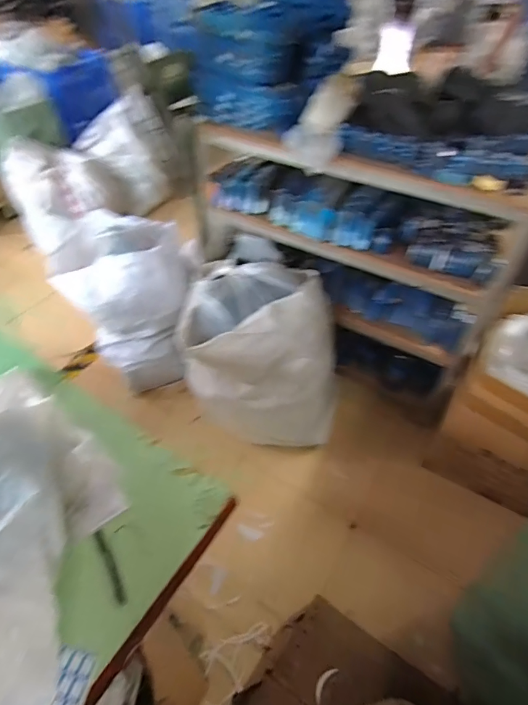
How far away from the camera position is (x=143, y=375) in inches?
72.34

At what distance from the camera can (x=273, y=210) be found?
1501 mm

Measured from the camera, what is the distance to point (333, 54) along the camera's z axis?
1.237 meters

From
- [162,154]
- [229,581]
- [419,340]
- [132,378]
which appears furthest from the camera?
[162,154]

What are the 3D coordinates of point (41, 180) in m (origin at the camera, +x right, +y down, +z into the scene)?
(-1.294, -0.999, 2.378)

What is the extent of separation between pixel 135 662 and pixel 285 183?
1389 mm

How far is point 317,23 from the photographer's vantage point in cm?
123.4

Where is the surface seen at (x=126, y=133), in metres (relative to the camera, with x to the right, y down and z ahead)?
(-0.851, -1.356, 2.536)

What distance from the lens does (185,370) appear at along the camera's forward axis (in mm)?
1797

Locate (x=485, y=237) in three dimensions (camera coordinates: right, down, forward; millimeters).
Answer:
(730, -380, 1349)

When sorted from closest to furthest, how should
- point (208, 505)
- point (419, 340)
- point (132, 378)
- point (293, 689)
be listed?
point (208, 505) < point (293, 689) < point (419, 340) < point (132, 378)

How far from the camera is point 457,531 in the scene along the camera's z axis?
1.476 metres

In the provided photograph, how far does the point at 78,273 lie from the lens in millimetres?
1618

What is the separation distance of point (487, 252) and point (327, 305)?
0.562m

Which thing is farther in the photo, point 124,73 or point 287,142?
point 124,73

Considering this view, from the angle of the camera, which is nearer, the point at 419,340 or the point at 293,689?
the point at 293,689

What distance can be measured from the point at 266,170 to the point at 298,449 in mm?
1088

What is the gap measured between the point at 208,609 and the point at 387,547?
0.676 meters

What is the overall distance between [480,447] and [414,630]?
2.107 ft

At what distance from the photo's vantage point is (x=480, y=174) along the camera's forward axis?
106.9 cm

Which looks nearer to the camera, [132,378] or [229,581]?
[229,581]

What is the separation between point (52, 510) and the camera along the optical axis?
0.645m

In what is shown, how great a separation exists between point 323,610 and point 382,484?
592 millimetres
